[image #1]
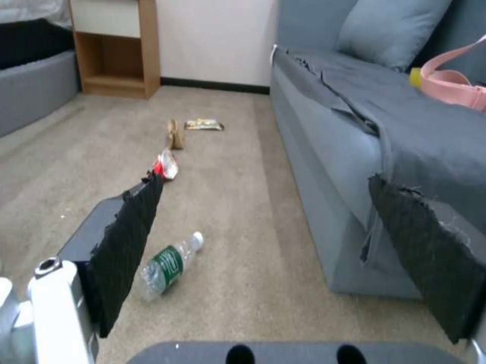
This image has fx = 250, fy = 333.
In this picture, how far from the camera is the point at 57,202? ~29.4 inches
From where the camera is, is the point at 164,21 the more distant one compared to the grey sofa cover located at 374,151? yes
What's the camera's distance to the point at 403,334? ~20.2 inches
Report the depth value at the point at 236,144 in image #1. ~45.7 inches
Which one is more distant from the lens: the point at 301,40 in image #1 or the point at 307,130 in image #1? the point at 301,40 in image #1
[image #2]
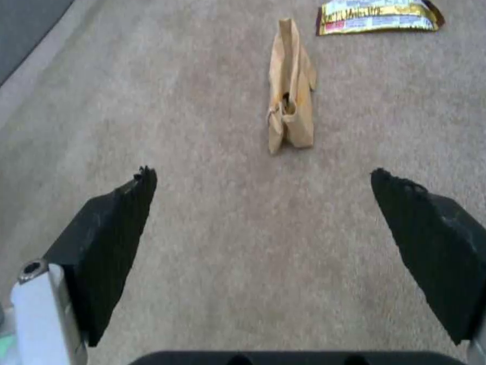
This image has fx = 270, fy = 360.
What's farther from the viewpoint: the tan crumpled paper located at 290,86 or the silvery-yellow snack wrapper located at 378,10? the silvery-yellow snack wrapper
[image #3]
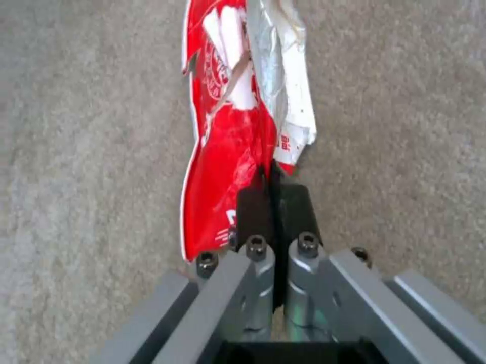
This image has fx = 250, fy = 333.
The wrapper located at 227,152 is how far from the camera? ~5.2 inches
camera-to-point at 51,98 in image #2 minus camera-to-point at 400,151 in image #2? ~8.1 inches
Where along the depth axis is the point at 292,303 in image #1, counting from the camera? ~21.7 inches
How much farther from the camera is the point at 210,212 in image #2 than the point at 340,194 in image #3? 9.1 inches
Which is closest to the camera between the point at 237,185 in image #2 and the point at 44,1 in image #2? the point at 237,185 in image #2
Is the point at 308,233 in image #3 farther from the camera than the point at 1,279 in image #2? no
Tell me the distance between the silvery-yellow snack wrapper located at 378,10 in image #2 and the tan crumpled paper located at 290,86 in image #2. ~8.8 inches
